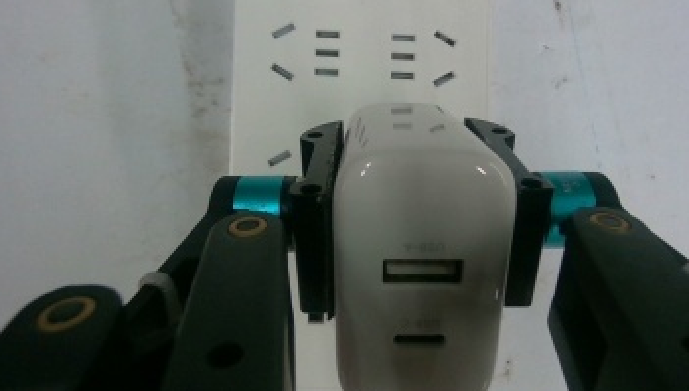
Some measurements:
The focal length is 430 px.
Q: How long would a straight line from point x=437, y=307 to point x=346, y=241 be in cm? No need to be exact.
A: Straight line: 2cm.
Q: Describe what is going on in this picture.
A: A black gripper with teal parts is holding a white charger that has two USB ports facing the camera. Behind it is a white power strip with several sets of slots, lying on a pale, slightly marked surface.
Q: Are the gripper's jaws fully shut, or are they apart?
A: The jaws are apart, partly open around the white object between them.
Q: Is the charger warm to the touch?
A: I can't tell how warm the charger is from a photo.
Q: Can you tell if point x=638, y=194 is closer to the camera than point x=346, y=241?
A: no
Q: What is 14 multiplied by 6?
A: 14 multiplied by 6 is 84.
